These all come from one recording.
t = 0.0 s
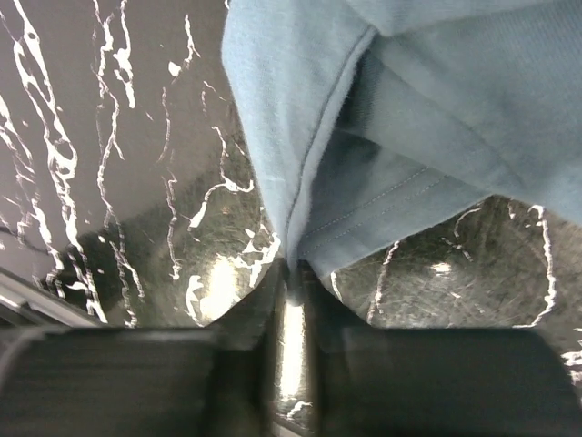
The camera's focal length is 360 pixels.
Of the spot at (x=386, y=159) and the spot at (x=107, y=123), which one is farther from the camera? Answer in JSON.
{"value": "spot at (x=107, y=123)"}
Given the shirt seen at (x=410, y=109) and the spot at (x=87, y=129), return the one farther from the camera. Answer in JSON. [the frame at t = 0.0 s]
{"value": "spot at (x=87, y=129)"}
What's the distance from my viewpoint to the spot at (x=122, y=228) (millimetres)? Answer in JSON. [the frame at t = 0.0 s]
{"value_mm": 221}
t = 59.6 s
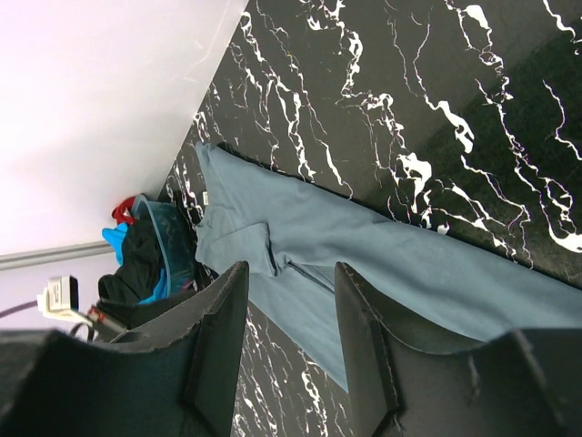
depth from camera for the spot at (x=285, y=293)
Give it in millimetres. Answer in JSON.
{"value_mm": 522}
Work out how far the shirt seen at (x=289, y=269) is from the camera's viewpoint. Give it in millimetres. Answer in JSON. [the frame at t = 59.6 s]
{"value_mm": 502}
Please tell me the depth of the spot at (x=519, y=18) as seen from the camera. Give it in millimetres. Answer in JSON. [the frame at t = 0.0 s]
{"value_mm": 94}
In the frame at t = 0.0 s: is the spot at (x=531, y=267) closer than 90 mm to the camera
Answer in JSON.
{"value": false}
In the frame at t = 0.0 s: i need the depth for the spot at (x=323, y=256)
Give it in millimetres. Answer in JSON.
{"value_mm": 151}
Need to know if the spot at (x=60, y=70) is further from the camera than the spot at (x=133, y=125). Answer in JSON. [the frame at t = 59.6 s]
{"value": false}
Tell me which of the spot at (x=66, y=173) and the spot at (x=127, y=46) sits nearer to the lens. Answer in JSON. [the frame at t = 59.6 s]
{"value": "spot at (x=127, y=46)"}
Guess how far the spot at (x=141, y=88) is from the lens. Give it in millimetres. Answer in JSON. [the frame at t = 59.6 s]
{"value_mm": 568}
